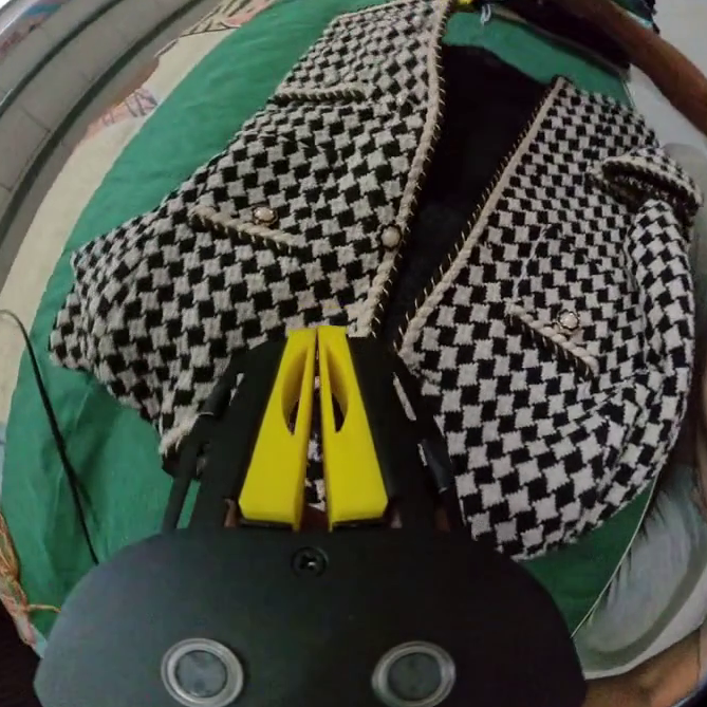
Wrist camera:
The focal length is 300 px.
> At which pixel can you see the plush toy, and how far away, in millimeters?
can't see any plush toy
> how far away is the spot at 92,162 from the camera in this shot
approximately 283 mm
> Quick one: depth of the green cover @ 125,442?
approximately 224 mm
> Estimate the camera's range to the spot at 356,599.
approximately 44 mm
